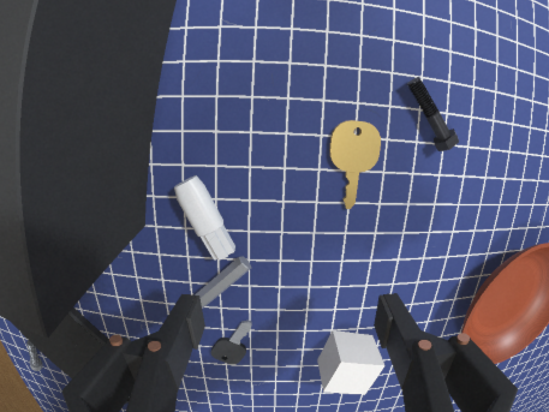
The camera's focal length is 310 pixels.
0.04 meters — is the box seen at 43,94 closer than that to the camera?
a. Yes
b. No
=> b. No
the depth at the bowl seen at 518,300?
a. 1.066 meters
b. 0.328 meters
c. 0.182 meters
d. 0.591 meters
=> c. 0.182 meters
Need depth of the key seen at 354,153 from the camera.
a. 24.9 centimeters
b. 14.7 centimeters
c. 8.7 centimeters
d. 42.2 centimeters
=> b. 14.7 centimeters
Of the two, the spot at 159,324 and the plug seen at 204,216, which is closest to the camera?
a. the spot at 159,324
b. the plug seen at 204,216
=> b. the plug seen at 204,216
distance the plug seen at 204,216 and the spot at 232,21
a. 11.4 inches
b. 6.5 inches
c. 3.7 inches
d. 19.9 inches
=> c. 3.7 inches
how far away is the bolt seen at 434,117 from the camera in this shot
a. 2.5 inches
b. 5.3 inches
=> b. 5.3 inches
